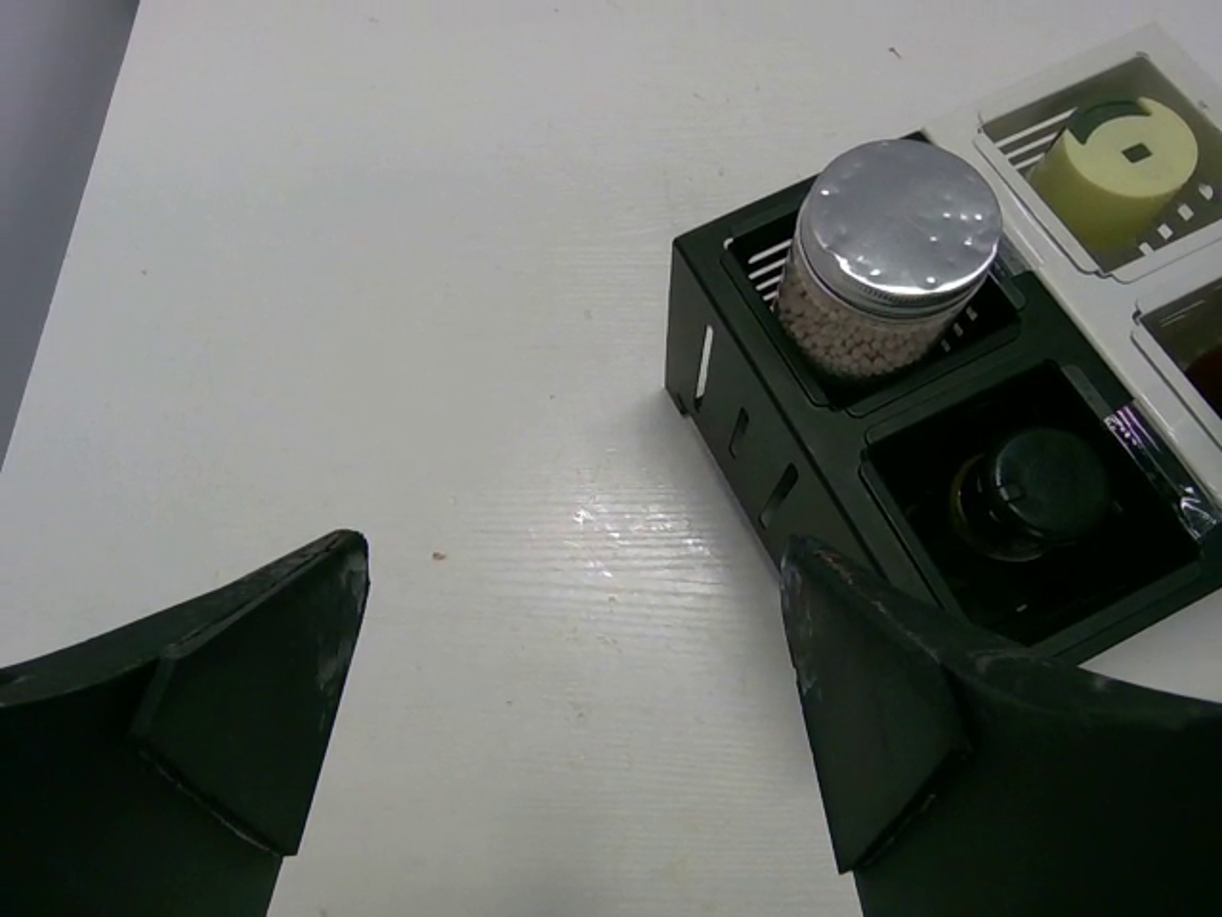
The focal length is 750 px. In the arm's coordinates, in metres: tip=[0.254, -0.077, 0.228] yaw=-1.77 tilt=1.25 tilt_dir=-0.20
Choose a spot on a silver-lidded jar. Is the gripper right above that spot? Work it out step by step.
Silver-lidded jar: at (894, 239)
Where the gripper would land: (597, 668)
Error right in the image ≈ 0.091 m
Error up in the image ≈ 0.102 m
Image right, in the arm's axes = (cos(yaw), sin(yaw)) = (cos(-1.77), sin(-1.77)) = (-0.198, -0.980)
Image up, in the arm's axes = (-sin(yaw), cos(yaw)) = (0.980, -0.198)
Move = error right × image right + error up × image up = 0.091 × (-0.198, -0.980) + 0.102 × (0.980, -0.198) = (0.082, -0.109) m
New position = tip + move = (0.254, -0.077) + (0.082, -0.109) = (0.336, -0.186) m
Distance to move = √(0.082² + (-0.109)²) = 0.136 m
Lined up (within 0.02 m)? 0.136 ≥ 0.02, so no
